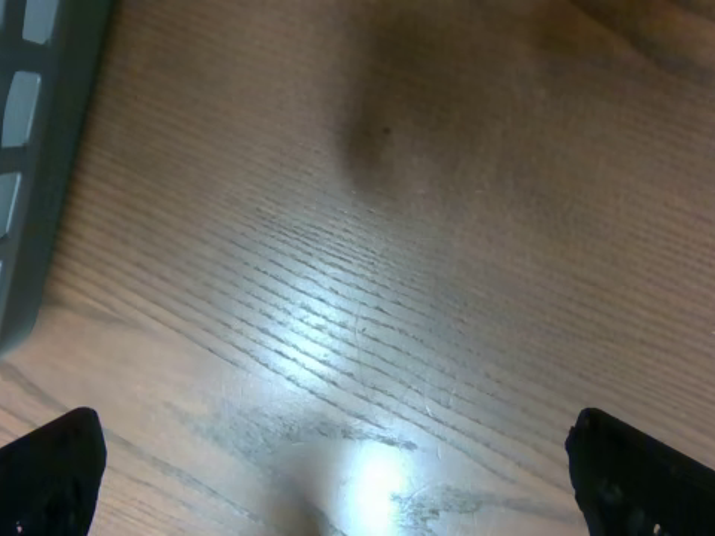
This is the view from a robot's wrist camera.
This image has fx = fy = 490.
**Ranking point column 371, row 67 and point column 161, row 304 by distance from the camera, which comes out farther?
(a) point column 371, row 67 (b) point column 161, row 304**
b

**Point column 396, row 496 — depth?
(a) 0.495 metres (b) 0.234 metres**
b

**Measure the straight-line distance from point column 325, row 335 to point column 525, row 131.
(a) 0.119 metres (b) 0.177 metres**
a

